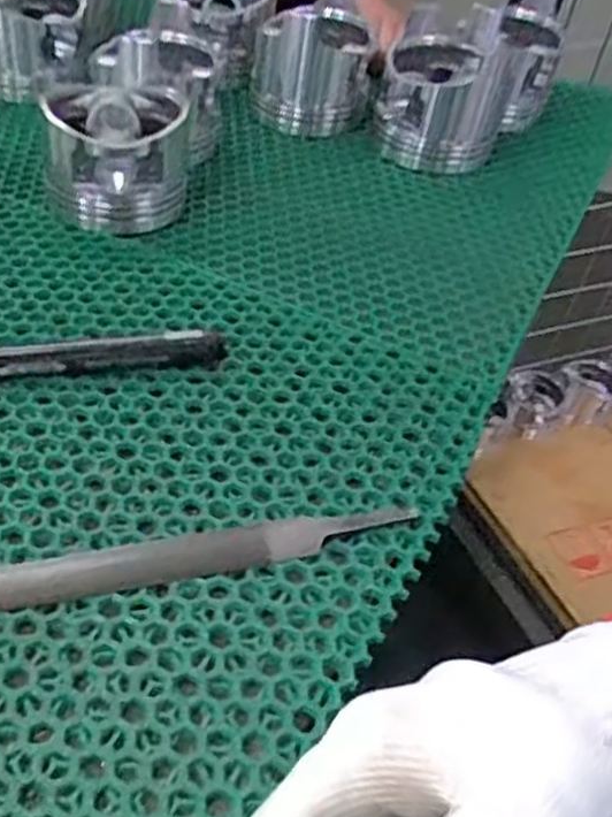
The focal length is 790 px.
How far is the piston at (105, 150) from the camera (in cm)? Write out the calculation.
Edge pixels: (114, 86), (114, 236)
Real span ≈ 9.0 cm
Apparent span = 236 - 86 = 150 px
Depth = focal length · real span / apparent span = 790 · 9.0 / 150 = 47.4 cm
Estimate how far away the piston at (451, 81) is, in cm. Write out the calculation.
Edge pixels: (432, 7), (432, 175)
Real span ≈ 11.7 cm
Apparent span = 175 - 7 = 168 px
Depth = focal length · real span / apparent span = 790 · 11.7 / 168 = 55.0 cm
